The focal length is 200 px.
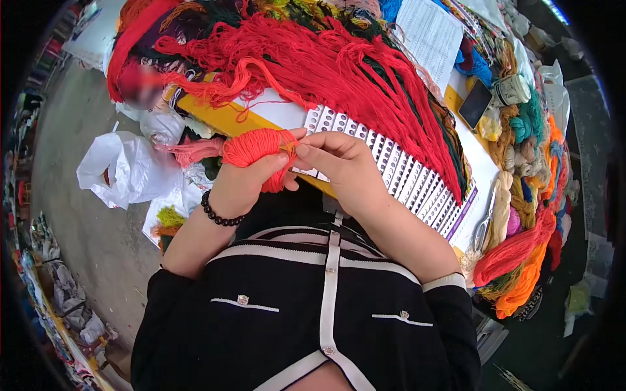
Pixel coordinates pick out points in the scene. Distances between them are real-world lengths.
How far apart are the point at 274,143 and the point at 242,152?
40 millimetres

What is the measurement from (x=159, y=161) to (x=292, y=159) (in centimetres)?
82.0

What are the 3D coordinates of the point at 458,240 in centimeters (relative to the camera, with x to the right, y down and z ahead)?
(40.7, 11.8, 43.5)

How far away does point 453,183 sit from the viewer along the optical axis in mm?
392

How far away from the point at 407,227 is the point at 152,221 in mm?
1346

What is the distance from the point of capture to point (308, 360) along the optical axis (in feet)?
0.484

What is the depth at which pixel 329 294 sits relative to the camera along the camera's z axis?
0.688ft

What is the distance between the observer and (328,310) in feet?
0.639

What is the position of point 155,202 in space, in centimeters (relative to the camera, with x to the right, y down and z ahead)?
(-96.4, 3.6, 100.0)

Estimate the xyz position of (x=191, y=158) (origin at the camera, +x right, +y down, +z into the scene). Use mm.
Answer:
(-589, -192, 874)

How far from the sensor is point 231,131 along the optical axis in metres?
0.381

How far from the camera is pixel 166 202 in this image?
0.984 meters

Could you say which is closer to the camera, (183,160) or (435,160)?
(435,160)

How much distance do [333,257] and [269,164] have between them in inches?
5.65

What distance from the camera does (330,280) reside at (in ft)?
0.737

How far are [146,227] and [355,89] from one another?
1.372 meters

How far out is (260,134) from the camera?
0.223m

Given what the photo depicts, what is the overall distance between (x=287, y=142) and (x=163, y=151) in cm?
82.0

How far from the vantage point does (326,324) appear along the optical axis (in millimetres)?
182
